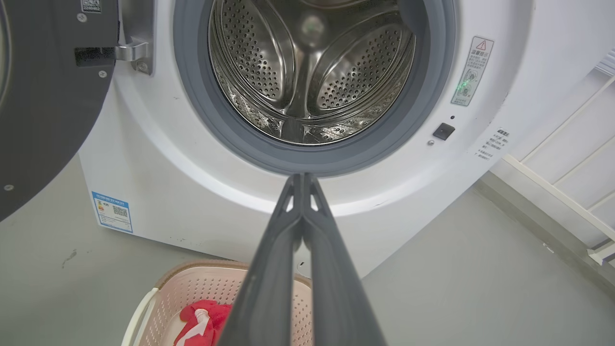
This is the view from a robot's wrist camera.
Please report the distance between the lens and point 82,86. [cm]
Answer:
about 23.1 centimeters
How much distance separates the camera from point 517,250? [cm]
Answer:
about 111.0 centimeters
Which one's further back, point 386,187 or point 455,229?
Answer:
point 455,229
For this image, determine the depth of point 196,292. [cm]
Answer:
about 44.3 centimeters
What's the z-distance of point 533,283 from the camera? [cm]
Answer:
about 97.0 centimeters
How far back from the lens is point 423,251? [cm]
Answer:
about 86.1 centimeters
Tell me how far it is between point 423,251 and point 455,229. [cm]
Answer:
about 29.8 centimeters
